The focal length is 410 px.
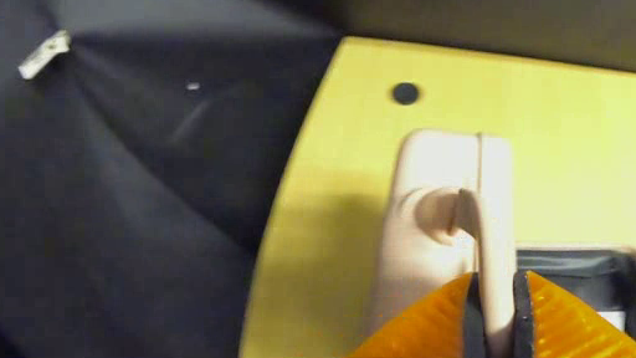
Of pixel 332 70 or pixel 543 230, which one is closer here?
pixel 543 230

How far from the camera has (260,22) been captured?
0.680 meters

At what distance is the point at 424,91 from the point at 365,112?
112 mm

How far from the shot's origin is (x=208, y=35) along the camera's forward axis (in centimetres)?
67.3

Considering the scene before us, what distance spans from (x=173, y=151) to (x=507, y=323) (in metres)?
0.757

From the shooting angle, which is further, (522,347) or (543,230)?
(543,230)

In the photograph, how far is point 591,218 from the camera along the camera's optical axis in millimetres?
464

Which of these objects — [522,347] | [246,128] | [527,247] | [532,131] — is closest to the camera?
[522,347]

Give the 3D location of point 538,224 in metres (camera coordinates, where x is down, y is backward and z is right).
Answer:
(0.080, -0.486, 0.289)

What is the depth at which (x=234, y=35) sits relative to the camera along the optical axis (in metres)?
0.693

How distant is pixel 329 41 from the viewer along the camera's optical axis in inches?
29.89

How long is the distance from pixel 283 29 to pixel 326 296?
1.690 ft

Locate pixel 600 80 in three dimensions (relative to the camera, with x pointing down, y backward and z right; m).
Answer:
(-0.199, -0.583, 0.512)

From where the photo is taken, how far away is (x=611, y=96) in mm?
559

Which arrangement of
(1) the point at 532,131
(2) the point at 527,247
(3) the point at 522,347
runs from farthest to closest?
(1) the point at 532,131
(2) the point at 527,247
(3) the point at 522,347

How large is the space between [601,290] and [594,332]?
0.422 metres

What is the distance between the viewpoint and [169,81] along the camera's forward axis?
0.701 m

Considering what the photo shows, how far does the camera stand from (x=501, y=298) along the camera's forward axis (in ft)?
0.368

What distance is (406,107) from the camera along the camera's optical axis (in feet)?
2.123

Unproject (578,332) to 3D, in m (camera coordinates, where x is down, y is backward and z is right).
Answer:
(0.053, -0.088, 0.063)

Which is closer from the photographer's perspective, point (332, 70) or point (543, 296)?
point (543, 296)

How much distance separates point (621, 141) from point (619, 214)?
0.162 metres

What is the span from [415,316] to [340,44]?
0.735 metres
